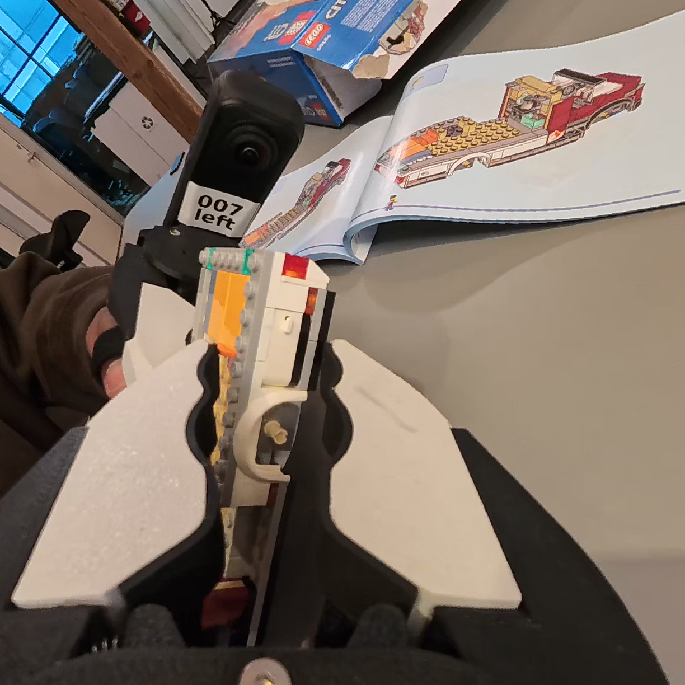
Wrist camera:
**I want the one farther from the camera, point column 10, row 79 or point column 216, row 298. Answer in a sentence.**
Seen from the camera, of point column 10, row 79 and point column 216, row 298 the further one is point column 10, row 79.

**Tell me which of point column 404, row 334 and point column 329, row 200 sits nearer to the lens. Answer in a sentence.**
Of point column 404, row 334 and point column 329, row 200, the shallower in depth is point column 404, row 334.

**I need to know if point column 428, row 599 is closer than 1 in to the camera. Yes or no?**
No

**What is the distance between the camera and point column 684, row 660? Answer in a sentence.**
Point column 684, row 660 is at a depth of 5.1 in.

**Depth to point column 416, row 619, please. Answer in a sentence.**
Point column 416, row 619 lies at roughly 2.5 in from the camera.

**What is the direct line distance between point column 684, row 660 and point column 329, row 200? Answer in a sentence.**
The straight-line distance between point column 684, row 660 and point column 329, row 200 is 11.4 in.

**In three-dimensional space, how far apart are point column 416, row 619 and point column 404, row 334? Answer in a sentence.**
The 3D distance between point column 416, row 619 and point column 404, row 334 comes to 7.5 in.

